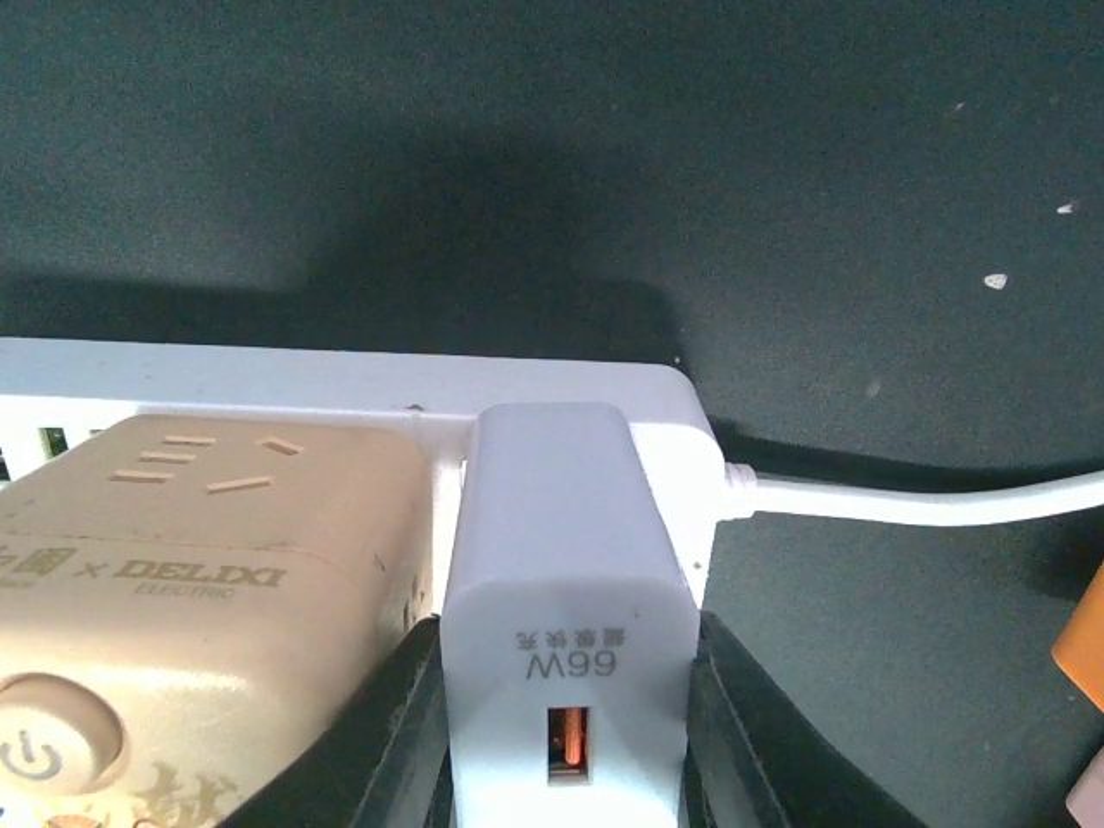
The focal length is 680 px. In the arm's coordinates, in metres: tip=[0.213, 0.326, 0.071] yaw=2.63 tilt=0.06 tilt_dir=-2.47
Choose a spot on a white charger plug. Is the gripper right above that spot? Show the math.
White charger plug: at (570, 620)
Going straight down, the gripper lands at: (564, 651)
Gap right in the image ≈ 0.000 m
Gap up in the image ≈ 0.018 m
Image right, in the arm's axes = (cos(yaw), sin(yaw)) = (cos(2.63), sin(2.63)) = (-0.872, 0.490)
Image up, in the arm's axes = (-sin(yaw), cos(yaw)) = (-0.490, -0.872)
Move = gap right × image right + gap up × image up = 0.000 × (-0.872, 0.490) + 0.018 × (-0.490, -0.872) = (-0.009, -0.016) m
Goal = tip + move = (0.213, 0.326) + (-0.009, -0.016) = (0.204, 0.310) m
Length of the move = √((-0.009)² + (-0.016)²) = 0.018 m
Lined up (within 0.02 m)? 0.018 < 0.02, so yes
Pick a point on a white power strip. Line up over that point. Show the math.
White power strip: at (75, 387)
Going straight down, the gripper lands at: (564, 651)
Gap right in the image ≈ -0.087 m
Gap up in the image ≈ 0.028 m
Image right, in the arm's axes = (cos(yaw), sin(yaw)) = (cos(2.63), sin(2.63)) = (-0.872, 0.490)
Image up, in the arm's axes = (-sin(yaw), cos(yaw)) = (-0.490, -0.872)
Move = gap right × image right + gap up × image up = -0.087 × (-0.872, 0.490) + 0.028 × (-0.490, -0.872) = (0.062, -0.067) m
Goal = tip + move = (0.213, 0.326) + (0.062, -0.067) = (0.275, 0.259) m
Length of the move = √(0.062² + (-0.067)²) = 0.091 m
Already lined up (within 0.02 m)? 0.091 ≥ 0.02, so no
